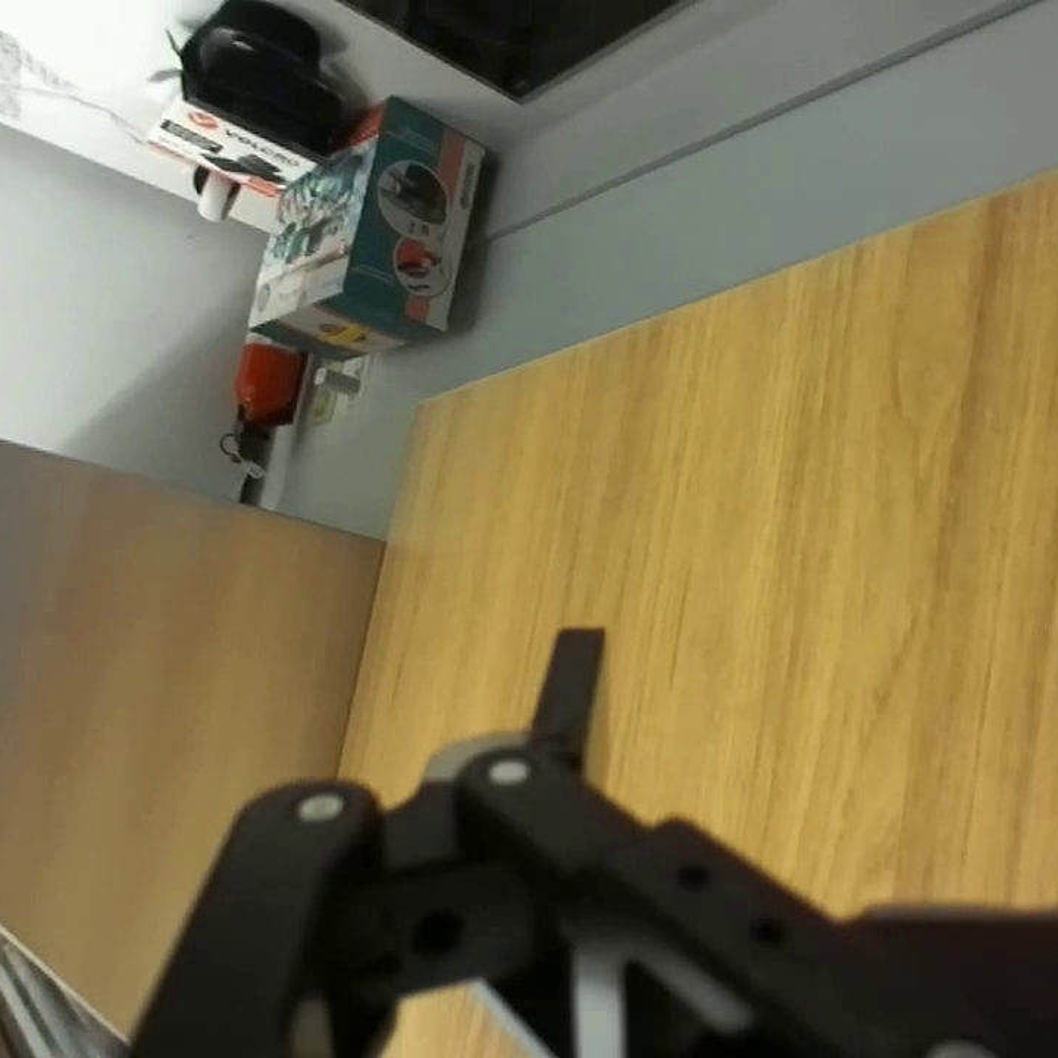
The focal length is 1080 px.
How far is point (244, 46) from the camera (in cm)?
113.2
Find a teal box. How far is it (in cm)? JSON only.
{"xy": [360, 262], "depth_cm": 119.0}
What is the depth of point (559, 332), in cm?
114.5
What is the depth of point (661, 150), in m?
1.072
